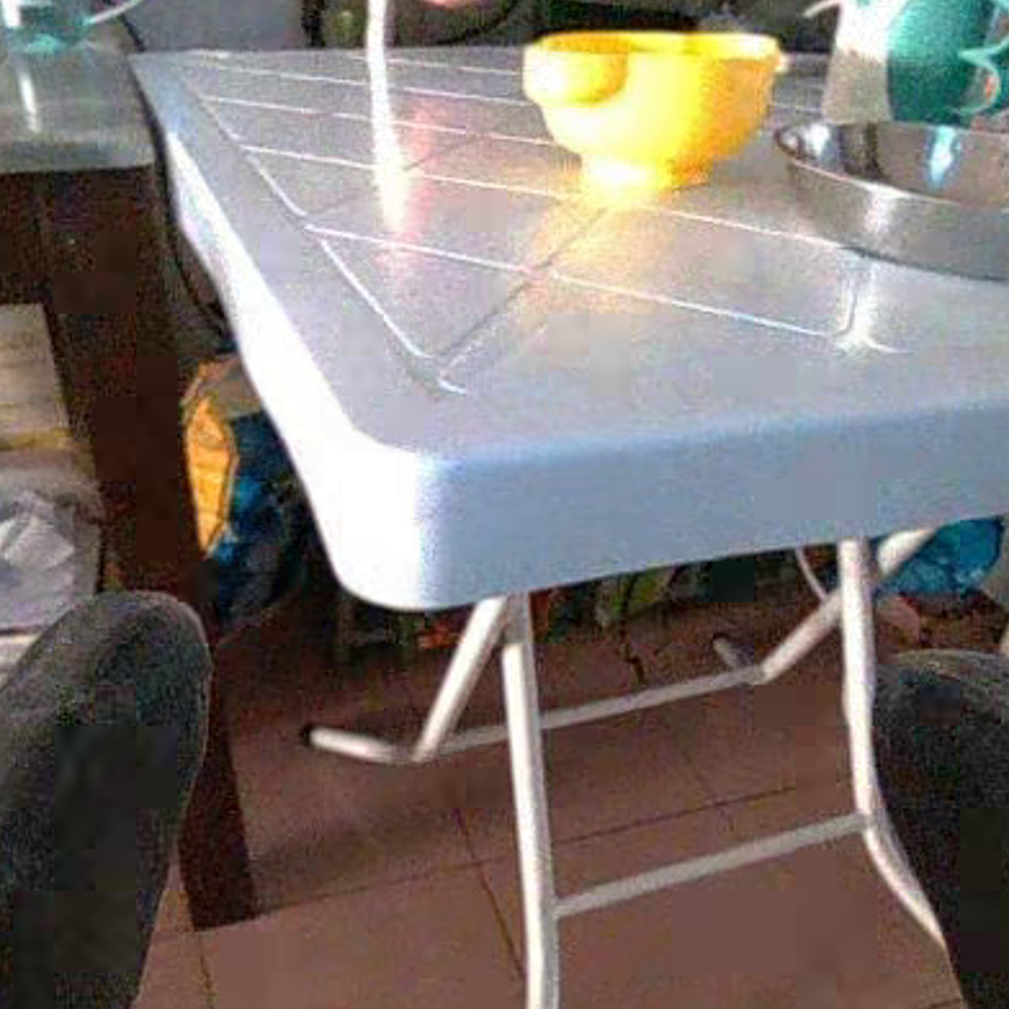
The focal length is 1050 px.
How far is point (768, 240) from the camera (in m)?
0.41
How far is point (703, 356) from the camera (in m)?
0.30
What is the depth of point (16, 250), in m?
0.59
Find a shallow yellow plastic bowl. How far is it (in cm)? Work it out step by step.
Location: (652, 106)
Edges: (544, 113), (765, 113)
Apparent size = 765 − 544 = 221 px
True size ≈ 9.7 cm
Distance = focal length × true size ÷ apparent size = 1050 × 9.7 ÷ 221 = 46.1 cm
